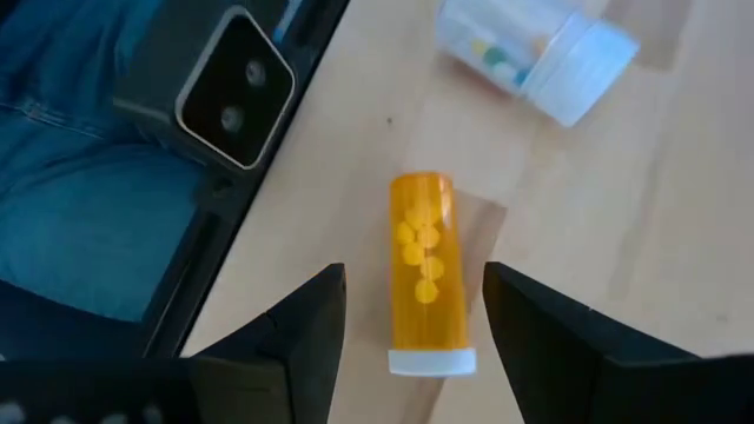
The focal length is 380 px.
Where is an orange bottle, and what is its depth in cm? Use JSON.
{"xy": [432, 352], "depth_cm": 11.3}
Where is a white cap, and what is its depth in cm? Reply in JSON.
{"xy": [412, 363], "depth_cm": 11.2}
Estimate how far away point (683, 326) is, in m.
0.119
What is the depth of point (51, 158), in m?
0.344
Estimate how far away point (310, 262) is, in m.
0.144
